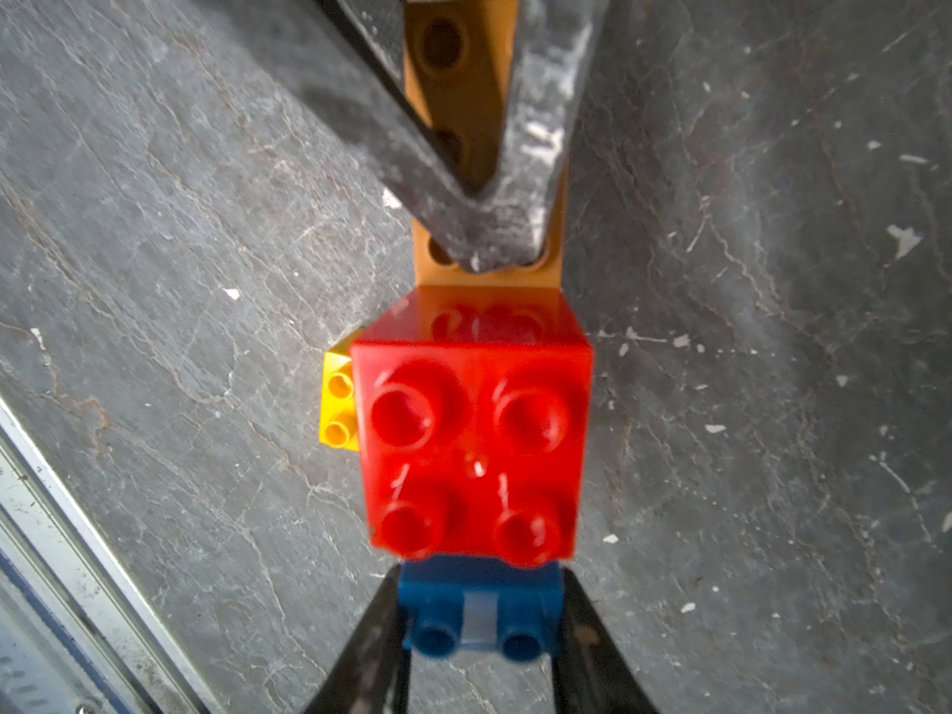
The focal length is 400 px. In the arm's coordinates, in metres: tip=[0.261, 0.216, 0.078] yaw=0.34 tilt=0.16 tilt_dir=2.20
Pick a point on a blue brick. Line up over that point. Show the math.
Blue brick: at (475, 603)
Where the gripper would land: (490, 586)
Error right in the picture ≈ -0.003 m
Error up in the picture ≈ 0.010 m (as if seen from straight overhead; perspective puts the point's pixel below the landing spot)
Picture right, in the arm's axes = (cos(yaw), sin(yaw)) = (cos(0.34), sin(0.34)) = (0.943, 0.333)
Picture up, in the arm's axes = (-sin(yaw), cos(yaw)) = (-0.333, 0.943)
Move = error right * picture right + error up * picture up = -0.003 * (0.943, 0.333) + 0.010 * (-0.333, 0.943) = (-0.006, 0.008) m
New position = tip + move = (0.261, 0.216) + (-0.006, 0.008) = (0.255, 0.224) m
Length of the move = sqrt((-0.006)^2 + 0.008^2) = 0.010 m
Lined up already (within 0.02 m)? 0.010 < 0.02, so yes
